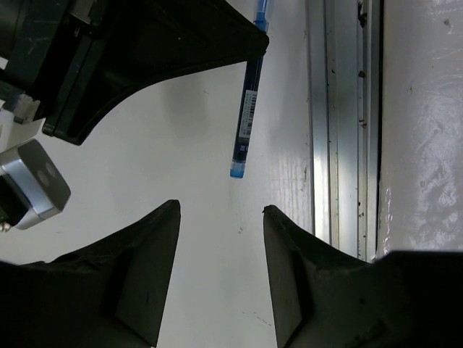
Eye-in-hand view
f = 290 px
Is the barcode label sitting left or right of the fingertips?

right

does the blue pen fall within 50 millimeters of gripper tips
Reply YES or NO.

NO

Along the gripper's forward direction, how far do the fingertips have left to the barcode label?

69 millimeters

